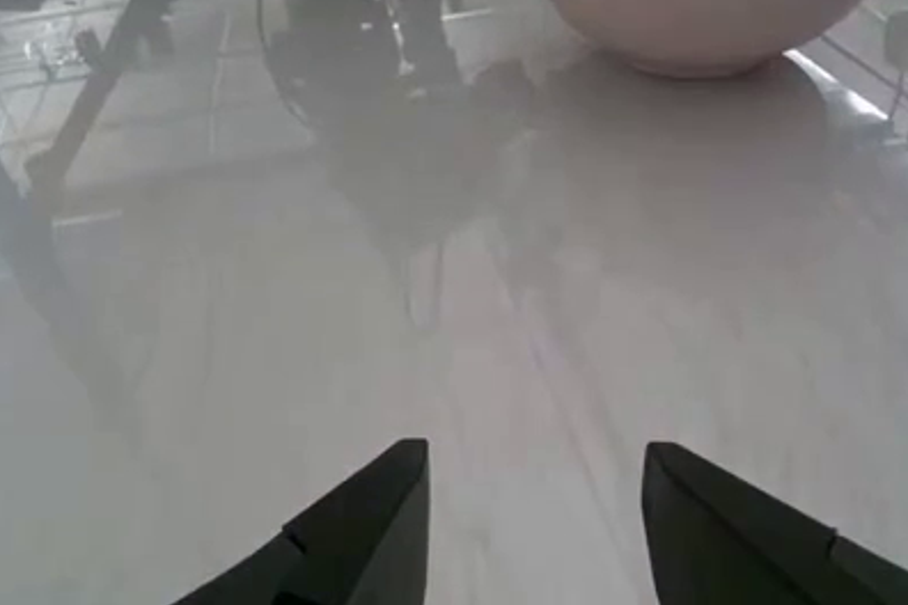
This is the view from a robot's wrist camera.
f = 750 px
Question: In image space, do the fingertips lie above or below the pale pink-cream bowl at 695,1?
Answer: Below

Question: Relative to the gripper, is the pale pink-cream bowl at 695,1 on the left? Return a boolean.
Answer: False

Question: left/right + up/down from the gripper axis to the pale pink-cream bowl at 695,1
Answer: 9.1 cm to the right; 8.2 cm up

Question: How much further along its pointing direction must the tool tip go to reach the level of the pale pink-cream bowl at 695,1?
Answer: 24.8 cm

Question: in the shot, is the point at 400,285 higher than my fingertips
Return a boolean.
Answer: True

